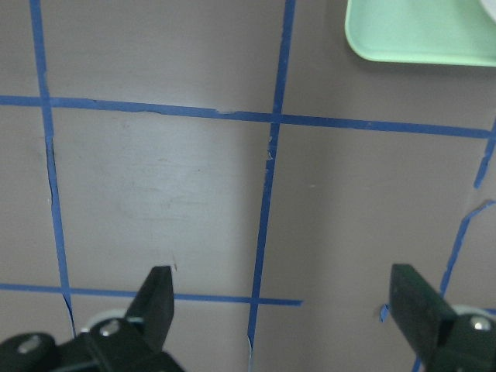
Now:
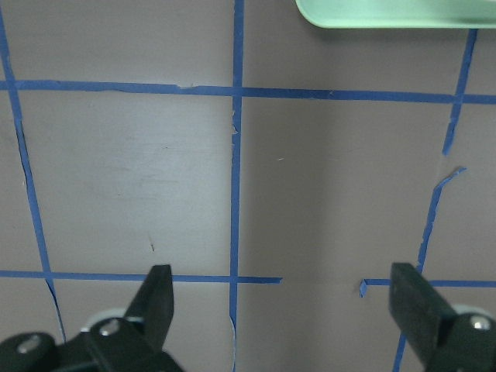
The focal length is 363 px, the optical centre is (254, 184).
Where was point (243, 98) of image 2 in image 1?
[281, 125]
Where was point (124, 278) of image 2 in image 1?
hidden
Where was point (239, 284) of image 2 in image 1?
[259, 305]
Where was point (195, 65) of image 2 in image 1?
[235, 90]
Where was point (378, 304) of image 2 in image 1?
[396, 329]
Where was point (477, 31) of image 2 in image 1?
out of view
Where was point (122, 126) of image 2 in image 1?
[155, 147]
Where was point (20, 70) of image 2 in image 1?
[56, 88]
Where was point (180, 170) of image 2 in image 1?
[212, 193]
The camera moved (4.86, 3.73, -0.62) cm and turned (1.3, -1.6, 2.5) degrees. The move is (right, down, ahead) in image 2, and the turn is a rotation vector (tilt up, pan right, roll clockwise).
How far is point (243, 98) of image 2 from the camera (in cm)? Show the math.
In image 1: (281, 125)
Lens distortion: small
With the camera's turn undone = (281, 125) rotated by (-1.3, 1.6, -2.5) degrees = (289, 132)
Disparity in x = 289 − 243 = 46 px
Pixels from centre = 289 − 254 = 35 px
Depth = (focal length × move right − pixels from centre × move ahead) ÷ disparity = (363 × 4.86 − 35 × (-0.62)) ÷ 46 = (1764.18 − (-21.7)) ÷ 46 = 1785.88 ÷ 46 = 38.8 cm
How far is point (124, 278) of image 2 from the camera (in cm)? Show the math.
In image 1: hidden, so can't triangulate
Estimated depth ≈ 46.2 cm
